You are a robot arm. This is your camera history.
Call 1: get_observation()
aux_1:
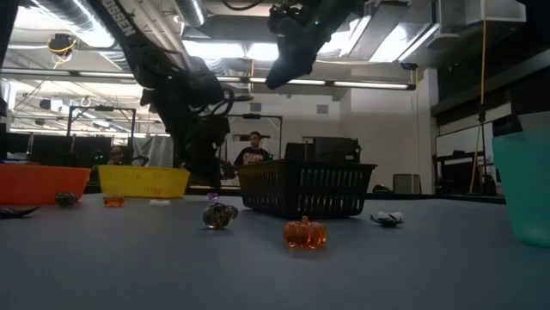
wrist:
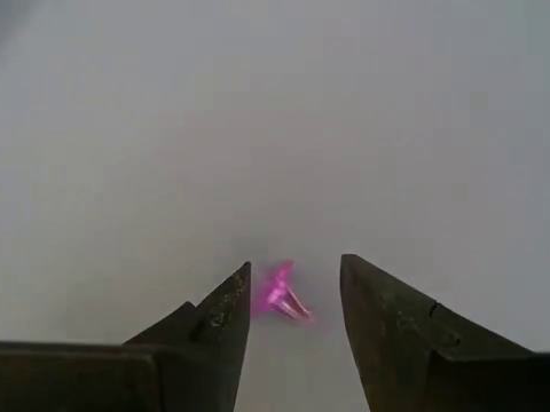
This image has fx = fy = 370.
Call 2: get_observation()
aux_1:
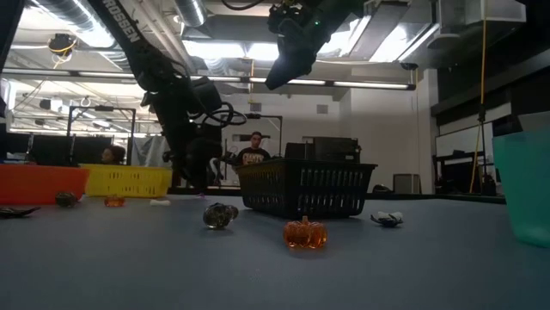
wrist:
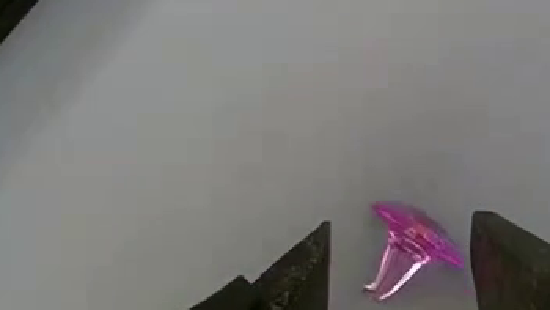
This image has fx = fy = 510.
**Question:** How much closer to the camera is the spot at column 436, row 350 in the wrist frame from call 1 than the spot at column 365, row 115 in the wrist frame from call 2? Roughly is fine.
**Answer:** 6 centimeters

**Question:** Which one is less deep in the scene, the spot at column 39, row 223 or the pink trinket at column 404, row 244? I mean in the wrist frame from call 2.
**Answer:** the pink trinket at column 404, row 244

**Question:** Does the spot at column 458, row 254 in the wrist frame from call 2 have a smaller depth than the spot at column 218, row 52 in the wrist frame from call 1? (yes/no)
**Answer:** yes

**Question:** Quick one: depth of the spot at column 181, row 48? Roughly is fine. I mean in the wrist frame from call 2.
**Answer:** approx. 14 centimeters

